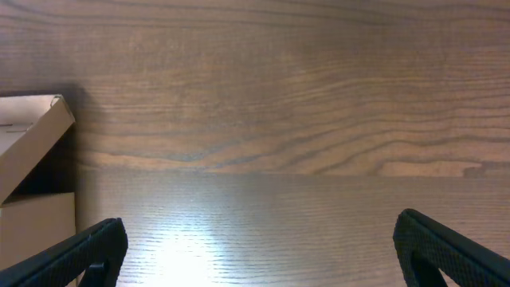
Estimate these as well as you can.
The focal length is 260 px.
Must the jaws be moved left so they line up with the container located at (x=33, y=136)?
yes
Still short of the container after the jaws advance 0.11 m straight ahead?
yes
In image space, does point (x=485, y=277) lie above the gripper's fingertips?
no
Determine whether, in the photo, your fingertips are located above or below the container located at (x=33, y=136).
below
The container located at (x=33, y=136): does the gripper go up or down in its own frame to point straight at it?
down
